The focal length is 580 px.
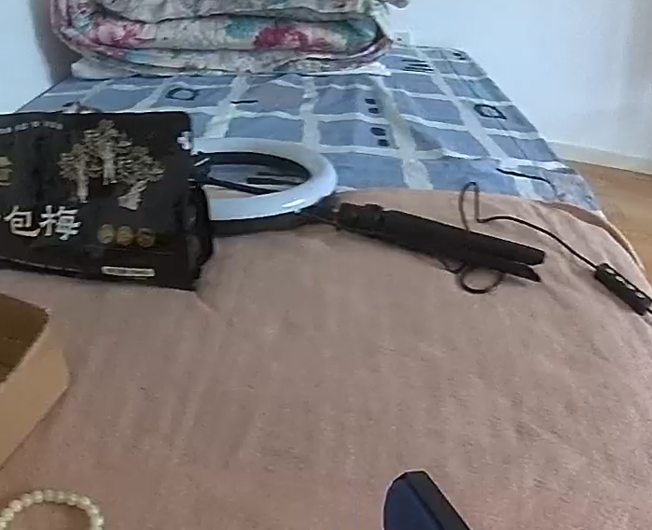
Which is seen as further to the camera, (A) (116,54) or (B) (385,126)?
(A) (116,54)

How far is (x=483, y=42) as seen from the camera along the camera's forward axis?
5.217ft

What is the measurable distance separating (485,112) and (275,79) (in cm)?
42.1

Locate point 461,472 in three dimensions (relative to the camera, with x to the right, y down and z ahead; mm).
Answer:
(90, 125, 337)

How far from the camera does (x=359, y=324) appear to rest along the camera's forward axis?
18.06 inches

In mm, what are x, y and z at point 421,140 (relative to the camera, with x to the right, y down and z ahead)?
(152, -189, 864)

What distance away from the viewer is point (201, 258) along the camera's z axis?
49.6cm

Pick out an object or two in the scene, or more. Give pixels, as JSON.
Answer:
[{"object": "ring light", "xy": [272, 188]}]

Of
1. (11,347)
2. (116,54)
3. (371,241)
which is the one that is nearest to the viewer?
(11,347)

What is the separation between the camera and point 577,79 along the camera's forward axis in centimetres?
162.9

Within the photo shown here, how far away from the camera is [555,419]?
379mm

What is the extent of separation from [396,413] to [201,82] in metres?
0.926

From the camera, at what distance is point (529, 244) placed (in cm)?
57.9

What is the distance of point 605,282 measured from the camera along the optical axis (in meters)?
0.534

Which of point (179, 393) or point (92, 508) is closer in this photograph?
point (92, 508)

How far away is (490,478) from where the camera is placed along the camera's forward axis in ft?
1.095

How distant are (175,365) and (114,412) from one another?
0.061m

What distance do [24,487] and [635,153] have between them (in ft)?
6.524
